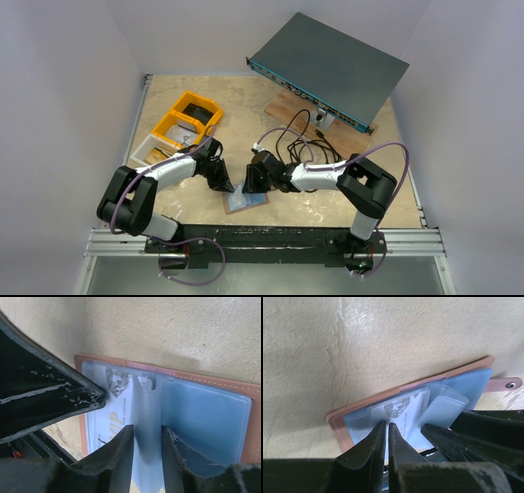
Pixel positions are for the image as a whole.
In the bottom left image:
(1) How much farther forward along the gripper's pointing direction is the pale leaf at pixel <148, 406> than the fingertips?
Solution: 0.3 inches forward.
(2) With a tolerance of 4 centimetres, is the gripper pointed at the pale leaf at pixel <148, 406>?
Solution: Yep.
